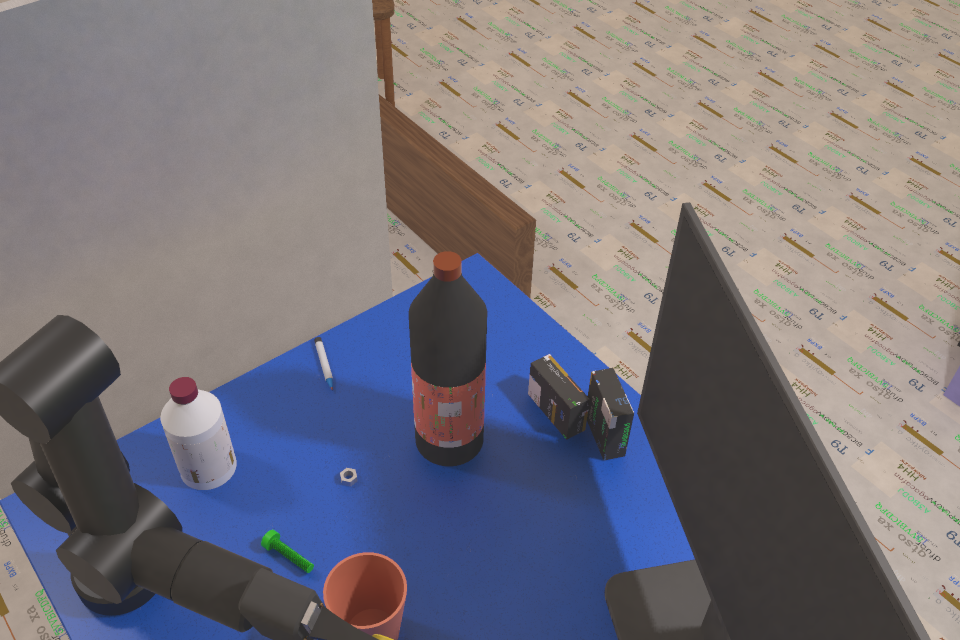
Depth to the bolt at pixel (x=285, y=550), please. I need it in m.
1.108 m
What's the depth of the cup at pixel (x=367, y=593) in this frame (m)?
1.054 m
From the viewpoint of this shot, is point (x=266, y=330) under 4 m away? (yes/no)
yes
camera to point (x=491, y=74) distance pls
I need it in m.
3.329 m
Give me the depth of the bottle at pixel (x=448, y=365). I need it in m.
1.072 m
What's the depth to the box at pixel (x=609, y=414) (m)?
1.162 m
